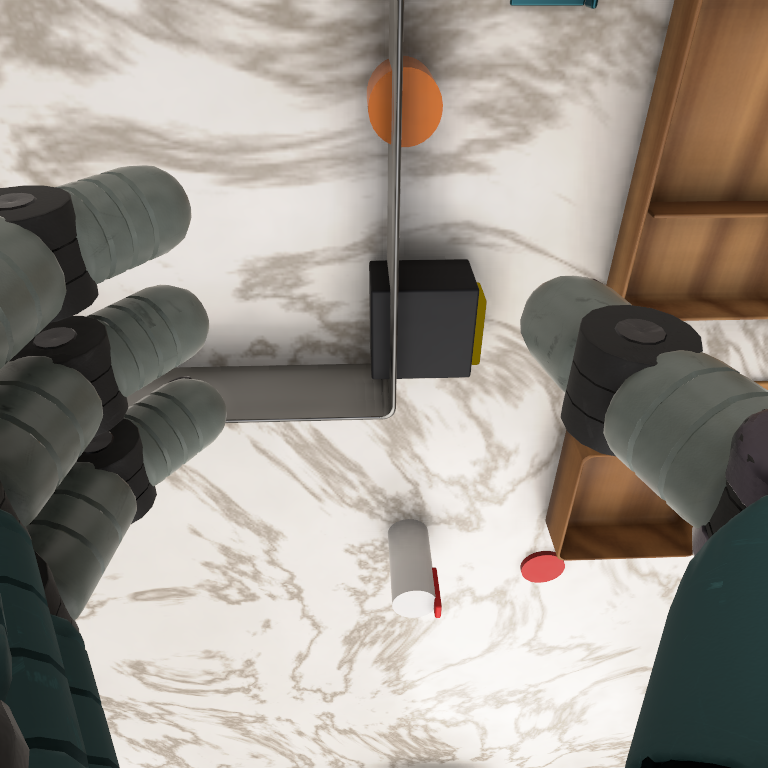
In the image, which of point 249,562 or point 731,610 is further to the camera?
point 249,562

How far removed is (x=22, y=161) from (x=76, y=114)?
0.052 metres

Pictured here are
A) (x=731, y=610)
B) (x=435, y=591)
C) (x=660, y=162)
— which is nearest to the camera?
(x=731, y=610)

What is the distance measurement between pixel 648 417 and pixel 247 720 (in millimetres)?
887

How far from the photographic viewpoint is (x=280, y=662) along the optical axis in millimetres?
781

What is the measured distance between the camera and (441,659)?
0.793 meters

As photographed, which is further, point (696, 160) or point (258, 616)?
point (258, 616)

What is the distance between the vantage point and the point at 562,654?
79.9 centimetres

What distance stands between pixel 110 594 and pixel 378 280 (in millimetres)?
494

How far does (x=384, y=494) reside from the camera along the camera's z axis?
24.07 inches

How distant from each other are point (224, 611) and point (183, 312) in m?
0.609

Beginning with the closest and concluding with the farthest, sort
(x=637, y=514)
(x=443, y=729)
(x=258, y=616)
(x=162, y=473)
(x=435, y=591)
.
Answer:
(x=162, y=473) → (x=435, y=591) → (x=637, y=514) → (x=258, y=616) → (x=443, y=729)

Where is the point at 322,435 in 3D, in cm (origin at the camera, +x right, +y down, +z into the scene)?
(-5.6, 4.7, 56.3)

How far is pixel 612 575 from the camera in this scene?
2.312 feet

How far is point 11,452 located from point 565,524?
51.8 centimetres

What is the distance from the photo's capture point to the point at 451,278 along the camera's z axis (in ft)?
1.441

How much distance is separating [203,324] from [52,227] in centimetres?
5.9

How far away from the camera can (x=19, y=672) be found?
0.093 meters

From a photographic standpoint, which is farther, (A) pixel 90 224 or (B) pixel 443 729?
(B) pixel 443 729

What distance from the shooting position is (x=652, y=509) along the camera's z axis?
2.080 feet

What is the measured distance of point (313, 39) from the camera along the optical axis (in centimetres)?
37.7

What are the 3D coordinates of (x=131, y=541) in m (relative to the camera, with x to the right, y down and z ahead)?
(-0.258, 0.161, 0.636)

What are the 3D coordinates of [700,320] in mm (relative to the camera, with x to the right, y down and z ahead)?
(238, -48, 467)
